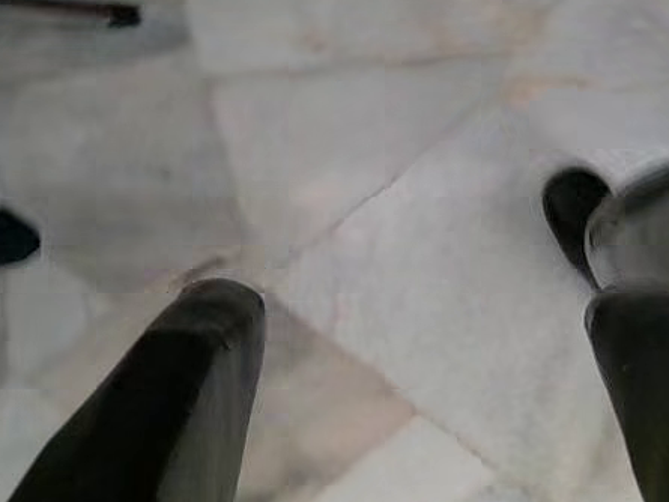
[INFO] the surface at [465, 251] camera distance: 64.1 cm
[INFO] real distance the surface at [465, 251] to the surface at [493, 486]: 26.5 cm
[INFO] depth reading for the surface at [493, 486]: 65.4 cm
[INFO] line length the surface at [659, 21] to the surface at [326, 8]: 33.9 cm
